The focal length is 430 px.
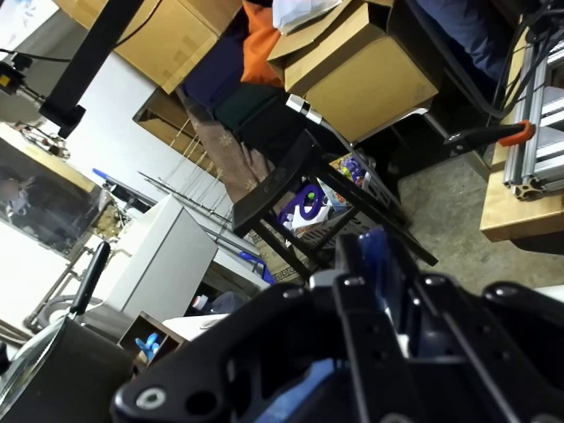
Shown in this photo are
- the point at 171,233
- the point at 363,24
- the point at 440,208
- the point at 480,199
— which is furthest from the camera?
the point at 171,233

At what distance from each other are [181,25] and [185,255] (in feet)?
4.021

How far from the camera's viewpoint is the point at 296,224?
2606 millimetres

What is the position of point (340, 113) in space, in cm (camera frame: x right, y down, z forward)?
(29.9, -50.3, 219.9)

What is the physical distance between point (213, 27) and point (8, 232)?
5.545 feet

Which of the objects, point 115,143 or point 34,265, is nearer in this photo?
point 34,265

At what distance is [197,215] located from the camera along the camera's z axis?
3.405 m

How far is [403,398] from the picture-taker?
2.91 inches

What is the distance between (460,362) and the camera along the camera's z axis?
0.303 feet

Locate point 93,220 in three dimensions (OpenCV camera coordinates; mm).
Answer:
(-1267, 58, 2939)

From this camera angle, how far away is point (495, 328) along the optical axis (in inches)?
3.84

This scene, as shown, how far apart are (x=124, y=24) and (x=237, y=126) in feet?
7.970

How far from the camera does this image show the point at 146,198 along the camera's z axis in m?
3.244

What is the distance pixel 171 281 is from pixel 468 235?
4.762 ft

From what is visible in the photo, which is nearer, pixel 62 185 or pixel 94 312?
pixel 94 312

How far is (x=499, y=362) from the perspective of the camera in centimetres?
8.6

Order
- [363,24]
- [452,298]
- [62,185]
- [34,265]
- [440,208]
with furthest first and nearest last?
1. [62,185]
2. [34,265]
3. [440,208]
4. [363,24]
5. [452,298]

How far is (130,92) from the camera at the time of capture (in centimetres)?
349.0

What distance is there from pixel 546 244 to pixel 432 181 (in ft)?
6.006

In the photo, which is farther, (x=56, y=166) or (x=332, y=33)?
(x=56, y=166)

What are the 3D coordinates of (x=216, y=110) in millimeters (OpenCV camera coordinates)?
(-433, -668, 2874)

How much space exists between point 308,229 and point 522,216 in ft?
6.640

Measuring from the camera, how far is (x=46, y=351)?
0.576 meters
